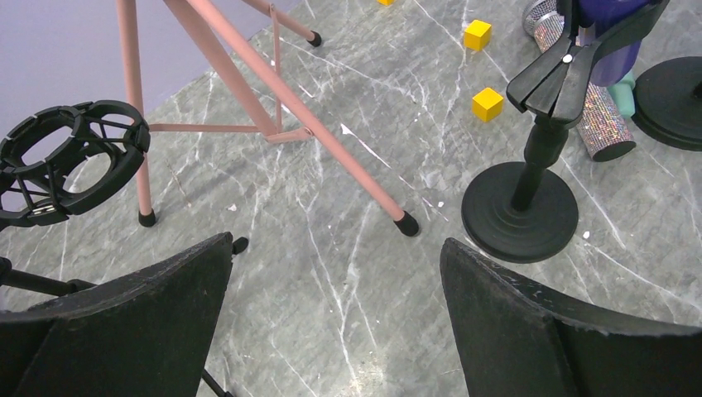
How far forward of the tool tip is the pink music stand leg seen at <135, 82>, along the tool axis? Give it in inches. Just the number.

8.0

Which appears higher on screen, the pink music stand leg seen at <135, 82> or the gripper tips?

the pink music stand leg seen at <135, 82>

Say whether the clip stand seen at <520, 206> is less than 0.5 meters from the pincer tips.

yes

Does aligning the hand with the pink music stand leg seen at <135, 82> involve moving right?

no

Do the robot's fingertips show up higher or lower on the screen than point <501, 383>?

higher

